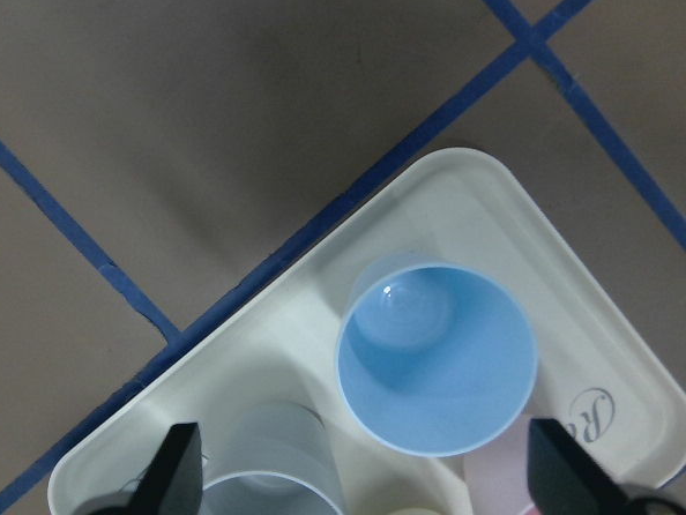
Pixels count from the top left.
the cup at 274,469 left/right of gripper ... Left.
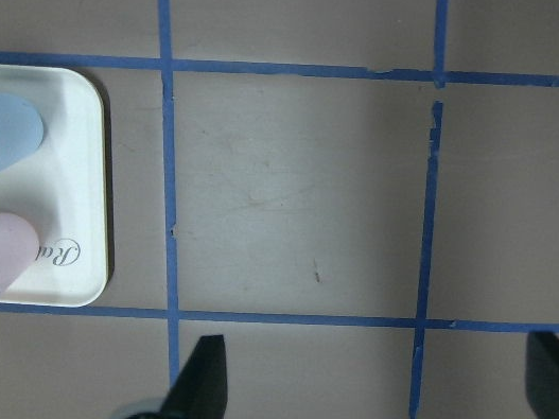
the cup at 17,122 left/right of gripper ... Left.
